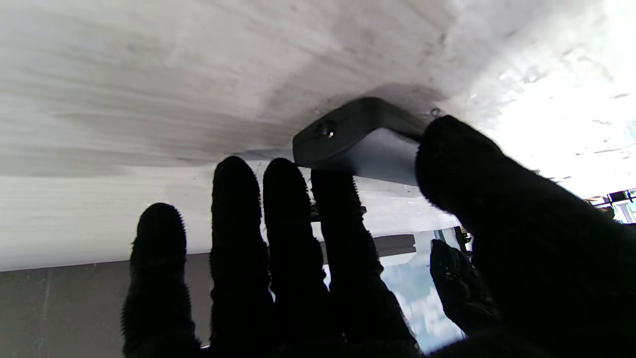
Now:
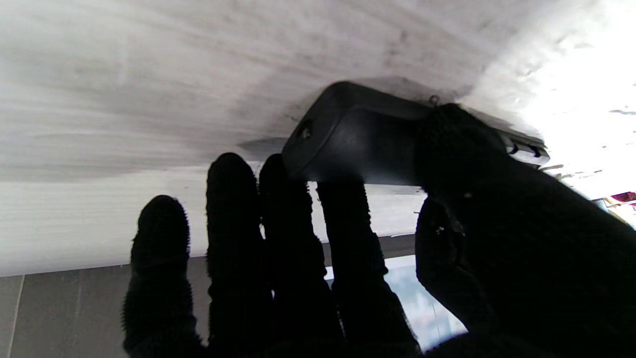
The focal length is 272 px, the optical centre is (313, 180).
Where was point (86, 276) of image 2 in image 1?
[55, 276]
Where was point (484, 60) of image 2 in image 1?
[502, 66]
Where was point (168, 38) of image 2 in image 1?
[232, 21]
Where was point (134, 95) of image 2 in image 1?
[177, 77]
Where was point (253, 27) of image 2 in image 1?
[314, 18]
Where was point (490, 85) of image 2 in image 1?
[500, 90]
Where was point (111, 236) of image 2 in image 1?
[97, 230]
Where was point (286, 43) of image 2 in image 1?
[338, 36]
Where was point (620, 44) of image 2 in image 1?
[613, 60]
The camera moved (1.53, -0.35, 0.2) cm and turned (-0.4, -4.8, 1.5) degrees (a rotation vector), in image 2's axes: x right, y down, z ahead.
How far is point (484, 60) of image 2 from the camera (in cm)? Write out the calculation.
Match in image 1: (502, 66)
Lens distortion: small
Without the rotation = (502, 66) rotated by (0.4, 4.8, -1.5) degrees = (535, 51)
Parallax in x = 535 - 484 = 51 px
Pixels from centre = 535 - 313 = 222 px
Depth = (focal length · move right - pixels from centre · move ahead) / parallax = (272 · 1.53 - 222 · 0.2) / 51 = (416.16 - 44.4) / 51 = 371.76 / 51 = 7.3 cm
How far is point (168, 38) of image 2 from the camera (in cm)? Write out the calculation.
Match in image 1: (232, 21)
Lens distortion: small
Without the rotation = (232, 21) rotated by (0.4, 4.8, -1.5) degrees = (252, 24)
Parallax in x = 252 - 168 = 84 px
Pixels from centre = 252 - 313 = -61 px
Depth = (focal length · move right - pixels from centre · move ahead) / parallax = (272 · 1.53 - (-61) · 0.2) / 84 = (416.16 - (-12.2)) / 84 = 428.36 / 84 = 5.1 cm
